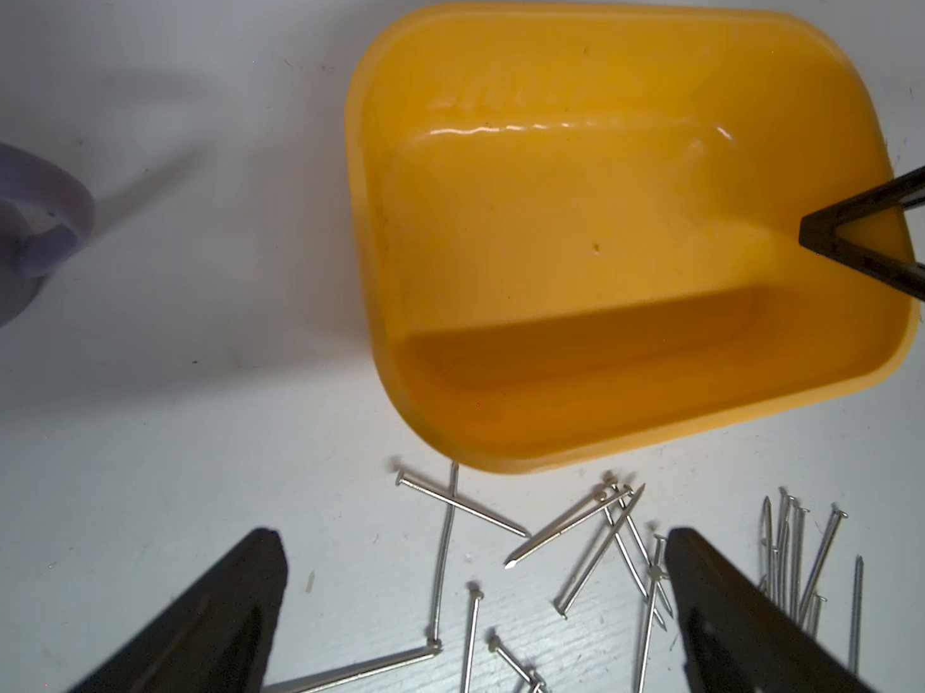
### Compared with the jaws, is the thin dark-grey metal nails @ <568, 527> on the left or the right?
right

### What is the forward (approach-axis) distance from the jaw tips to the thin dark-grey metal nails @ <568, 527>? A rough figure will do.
roughly 3 in

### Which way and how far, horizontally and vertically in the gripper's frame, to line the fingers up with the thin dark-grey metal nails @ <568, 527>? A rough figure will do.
right by 2 in, down by 4 in

